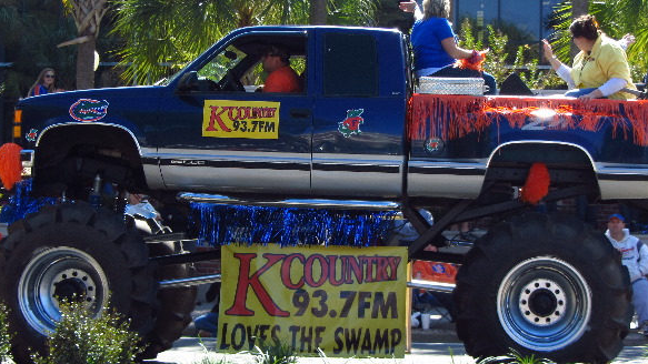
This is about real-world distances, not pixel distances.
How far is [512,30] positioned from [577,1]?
57.5ft

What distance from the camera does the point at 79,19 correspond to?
16448 mm

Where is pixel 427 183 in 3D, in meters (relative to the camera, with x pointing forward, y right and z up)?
(8.27, 0.79, -0.01)

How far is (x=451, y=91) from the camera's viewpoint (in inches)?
324

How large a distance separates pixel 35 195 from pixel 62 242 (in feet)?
2.69

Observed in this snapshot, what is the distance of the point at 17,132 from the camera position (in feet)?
28.3

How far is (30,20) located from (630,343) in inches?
1001

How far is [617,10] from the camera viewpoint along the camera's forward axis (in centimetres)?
1749

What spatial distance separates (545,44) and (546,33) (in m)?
24.6

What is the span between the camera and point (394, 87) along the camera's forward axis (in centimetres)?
834

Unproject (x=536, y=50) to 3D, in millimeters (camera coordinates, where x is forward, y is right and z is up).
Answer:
(33330, 6584, 4085)

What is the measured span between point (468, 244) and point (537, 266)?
10.9 feet

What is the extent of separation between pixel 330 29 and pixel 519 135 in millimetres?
1741

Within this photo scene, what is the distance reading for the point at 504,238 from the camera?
8110mm

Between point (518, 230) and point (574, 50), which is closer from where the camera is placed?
point (518, 230)

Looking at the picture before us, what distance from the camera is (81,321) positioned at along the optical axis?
7.10 m

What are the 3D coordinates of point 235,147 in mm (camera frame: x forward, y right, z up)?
(8341, -687, 271)

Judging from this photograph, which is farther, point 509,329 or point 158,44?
point 158,44

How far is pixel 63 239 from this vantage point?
8322mm

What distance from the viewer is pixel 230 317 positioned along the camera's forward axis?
8.43 m

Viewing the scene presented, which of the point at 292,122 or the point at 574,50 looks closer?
the point at 292,122
